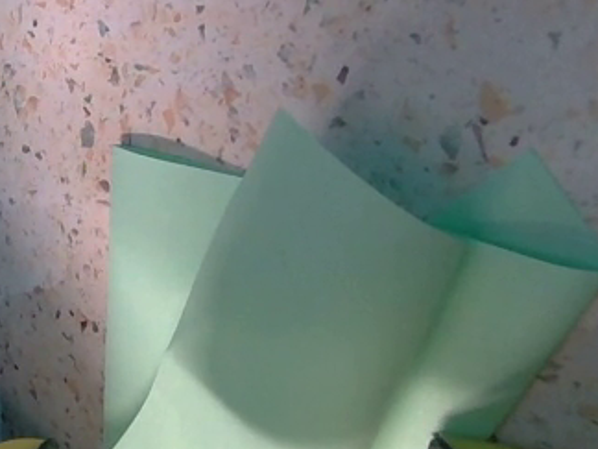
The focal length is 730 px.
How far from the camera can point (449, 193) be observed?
0.290 feet

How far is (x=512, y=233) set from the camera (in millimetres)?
84

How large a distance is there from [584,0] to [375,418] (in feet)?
0.18

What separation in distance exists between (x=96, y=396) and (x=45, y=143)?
5.3 centimetres

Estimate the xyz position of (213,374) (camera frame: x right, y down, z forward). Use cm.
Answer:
(-1.4, 2.3, 11.3)

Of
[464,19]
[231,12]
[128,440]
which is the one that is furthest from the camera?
[128,440]

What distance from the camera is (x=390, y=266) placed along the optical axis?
3.47 inches

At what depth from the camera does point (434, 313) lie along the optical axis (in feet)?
0.29

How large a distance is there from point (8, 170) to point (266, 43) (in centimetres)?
7.9

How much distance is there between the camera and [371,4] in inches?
3.51

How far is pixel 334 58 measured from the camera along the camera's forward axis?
94 mm

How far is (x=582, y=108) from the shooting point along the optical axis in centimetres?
7.7

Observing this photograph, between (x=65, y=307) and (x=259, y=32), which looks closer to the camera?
(x=259, y=32)

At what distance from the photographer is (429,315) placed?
8.9 cm

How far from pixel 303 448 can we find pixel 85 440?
0.07 meters

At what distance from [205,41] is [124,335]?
5.8 centimetres

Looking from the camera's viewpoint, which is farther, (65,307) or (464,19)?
(65,307)

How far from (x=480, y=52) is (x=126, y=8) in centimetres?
6.2

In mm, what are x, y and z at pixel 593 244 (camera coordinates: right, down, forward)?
(31, 2, 79)

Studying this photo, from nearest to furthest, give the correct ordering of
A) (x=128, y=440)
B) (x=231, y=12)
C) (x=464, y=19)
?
(x=464, y=19) → (x=231, y=12) → (x=128, y=440)

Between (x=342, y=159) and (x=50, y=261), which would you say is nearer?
(x=342, y=159)

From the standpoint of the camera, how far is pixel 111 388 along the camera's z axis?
14.0 centimetres

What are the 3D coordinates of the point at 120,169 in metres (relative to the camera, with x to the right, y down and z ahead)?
(-0.032, -0.010, 0.126)
